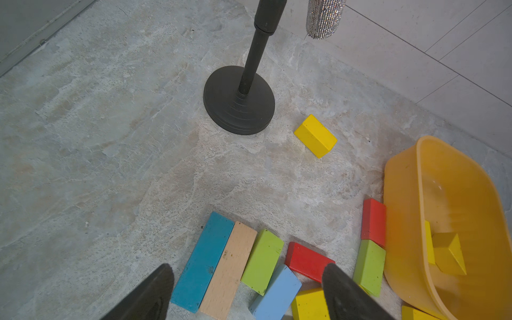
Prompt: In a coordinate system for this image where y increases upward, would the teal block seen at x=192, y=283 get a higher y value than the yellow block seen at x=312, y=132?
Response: no

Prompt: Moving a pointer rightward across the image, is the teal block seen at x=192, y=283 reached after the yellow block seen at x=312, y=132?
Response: no

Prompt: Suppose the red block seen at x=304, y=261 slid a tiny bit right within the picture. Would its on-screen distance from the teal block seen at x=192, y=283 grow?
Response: yes

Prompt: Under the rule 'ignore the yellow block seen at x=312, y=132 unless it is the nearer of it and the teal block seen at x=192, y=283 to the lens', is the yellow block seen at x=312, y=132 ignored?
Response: yes

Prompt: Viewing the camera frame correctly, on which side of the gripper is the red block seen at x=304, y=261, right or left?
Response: right

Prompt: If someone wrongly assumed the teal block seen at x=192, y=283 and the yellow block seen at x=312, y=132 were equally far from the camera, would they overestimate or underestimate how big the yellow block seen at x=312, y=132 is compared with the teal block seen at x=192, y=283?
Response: underestimate

